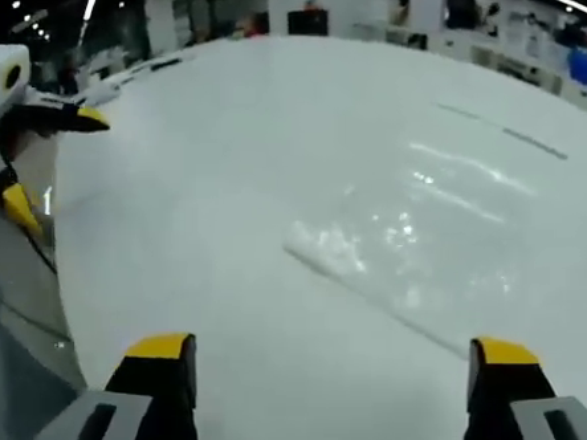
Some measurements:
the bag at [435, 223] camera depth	21.6 centimetres.
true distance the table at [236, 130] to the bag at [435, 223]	28.6 centimetres.
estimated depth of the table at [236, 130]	37.4 centimetres.
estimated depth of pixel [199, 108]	47.0 centimetres.
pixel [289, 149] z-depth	32.3 centimetres.
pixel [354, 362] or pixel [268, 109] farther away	Pixel [268, 109].
